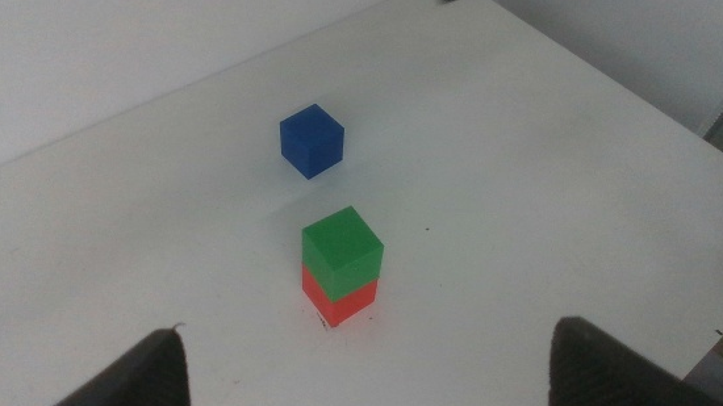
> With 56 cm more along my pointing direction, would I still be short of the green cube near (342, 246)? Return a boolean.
false
